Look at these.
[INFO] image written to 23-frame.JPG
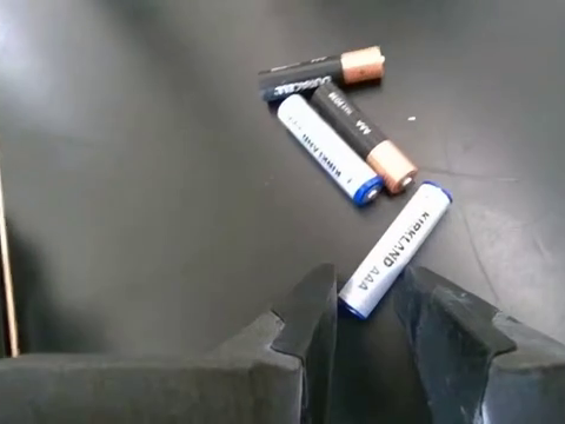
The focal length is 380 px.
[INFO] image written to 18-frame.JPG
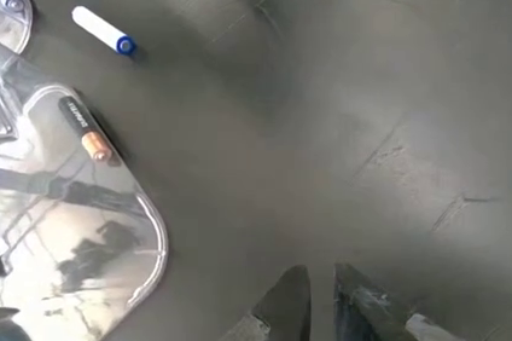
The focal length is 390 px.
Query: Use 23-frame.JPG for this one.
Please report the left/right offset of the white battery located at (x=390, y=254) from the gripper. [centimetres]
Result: Right by 0.4 cm
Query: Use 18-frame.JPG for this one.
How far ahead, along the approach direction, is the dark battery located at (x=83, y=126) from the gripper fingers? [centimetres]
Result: 12.0 cm
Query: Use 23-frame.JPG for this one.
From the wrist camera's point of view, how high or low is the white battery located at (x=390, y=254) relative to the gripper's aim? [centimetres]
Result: Up by 1.2 cm
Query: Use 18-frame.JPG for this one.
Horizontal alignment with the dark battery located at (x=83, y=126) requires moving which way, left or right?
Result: Left
